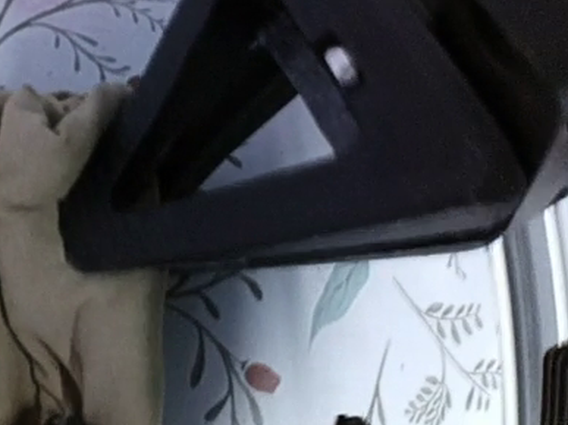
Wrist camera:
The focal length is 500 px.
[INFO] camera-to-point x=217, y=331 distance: 12 cm
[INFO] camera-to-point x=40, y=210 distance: 9 cm
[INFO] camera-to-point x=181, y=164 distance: 10 cm
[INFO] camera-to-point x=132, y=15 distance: 12 cm
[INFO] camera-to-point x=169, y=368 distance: 11 cm
